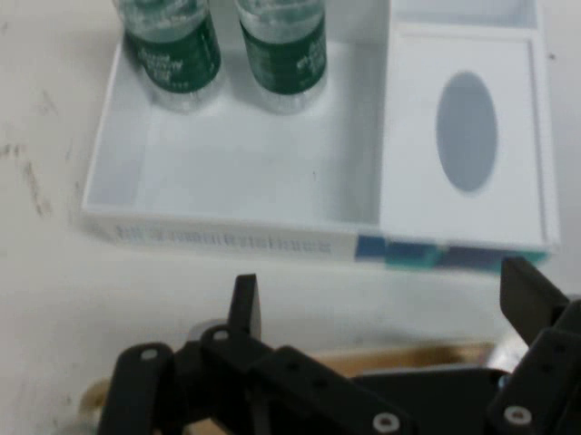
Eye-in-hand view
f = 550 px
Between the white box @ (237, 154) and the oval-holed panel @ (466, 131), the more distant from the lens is the white box.
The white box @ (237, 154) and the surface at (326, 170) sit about 7.4 centimetres from each other.
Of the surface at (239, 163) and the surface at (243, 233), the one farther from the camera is the surface at (239, 163).
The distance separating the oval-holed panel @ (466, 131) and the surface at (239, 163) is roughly 17.8 centimetres.
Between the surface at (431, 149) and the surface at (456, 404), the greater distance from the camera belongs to the surface at (431, 149).
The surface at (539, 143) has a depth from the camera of 36.5 centimetres.
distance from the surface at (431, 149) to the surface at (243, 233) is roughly 13.8 centimetres
